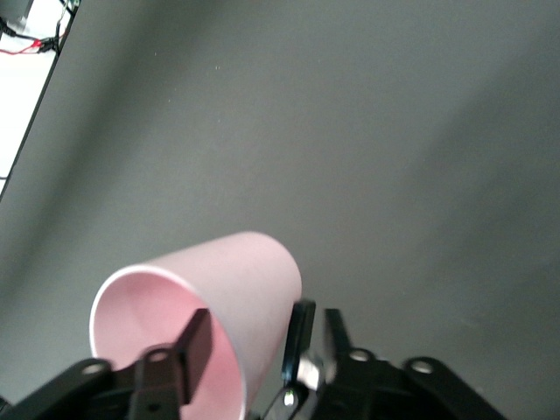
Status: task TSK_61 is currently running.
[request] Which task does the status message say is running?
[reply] The running task is TSK_61.
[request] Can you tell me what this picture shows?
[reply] A pink, hollow, cup-like object lies on its side on a plain grey surface, with black gripper fingers at the bottom of the view and some wires in a bright corner.
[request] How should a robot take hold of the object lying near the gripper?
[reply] Gently, by pinching its wall.
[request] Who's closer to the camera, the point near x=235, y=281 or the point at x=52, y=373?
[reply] point near x=235, y=281
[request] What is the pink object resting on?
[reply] The pink object is lying on a grey surface.
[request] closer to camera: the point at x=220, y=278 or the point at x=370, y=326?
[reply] point at x=220, y=278
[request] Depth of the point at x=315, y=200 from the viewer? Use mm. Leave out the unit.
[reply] 567
